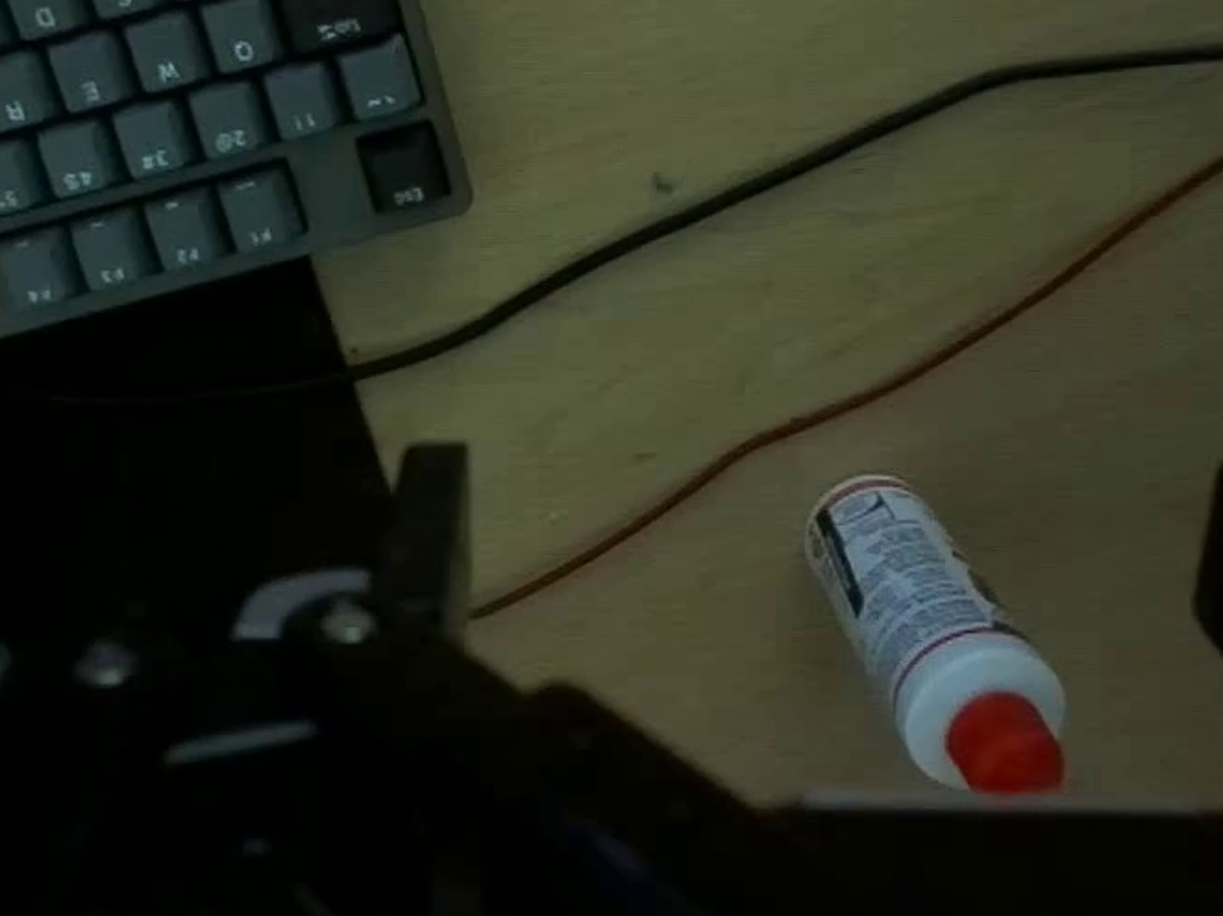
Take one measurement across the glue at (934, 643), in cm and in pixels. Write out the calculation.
Real size ~ 3.9 cm
Opposite edges: (868, 677), (1002, 610)
Size in the image = sqrt((1002 - 868)**2 + (677 - 610)**2) = 150 px
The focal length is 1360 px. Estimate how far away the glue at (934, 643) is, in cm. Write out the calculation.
Distance = focal length * real size / size in the image = 1360 * 3.9 / 150 = 35.4 cm
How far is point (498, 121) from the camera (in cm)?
37.2
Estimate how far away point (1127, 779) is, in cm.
47.3
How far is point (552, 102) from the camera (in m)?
0.372
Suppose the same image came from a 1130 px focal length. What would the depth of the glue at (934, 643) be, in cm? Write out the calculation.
Distance = focal length * real size / size in the image = 1130 * 3.9 / 150 = 29.4 cm
